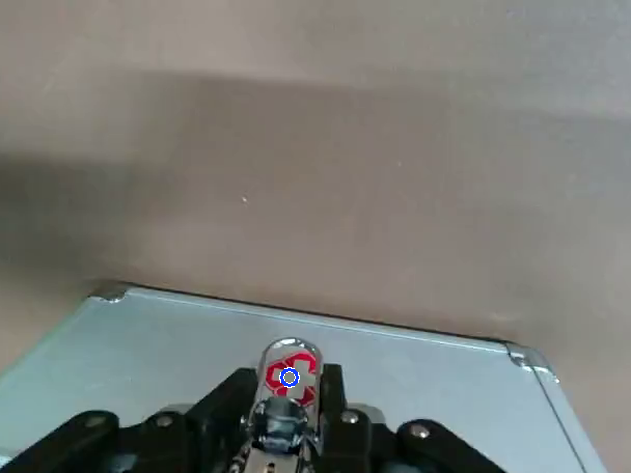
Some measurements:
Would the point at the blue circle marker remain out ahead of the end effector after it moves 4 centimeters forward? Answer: no
